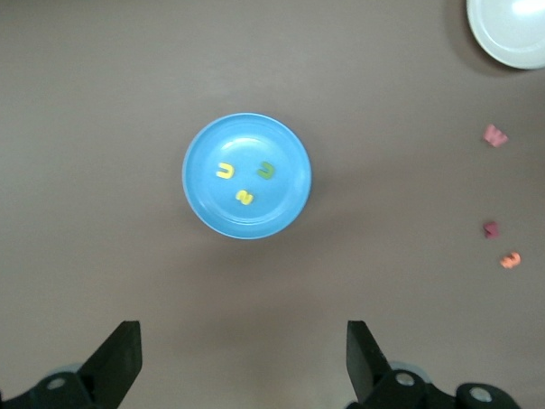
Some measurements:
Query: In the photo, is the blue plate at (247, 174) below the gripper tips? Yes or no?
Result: No.
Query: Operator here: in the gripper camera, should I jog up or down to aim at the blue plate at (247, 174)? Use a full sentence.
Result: In the gripper's camera frame, the direction toward the blue plate is up.
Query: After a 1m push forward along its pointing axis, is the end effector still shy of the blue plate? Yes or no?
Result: No
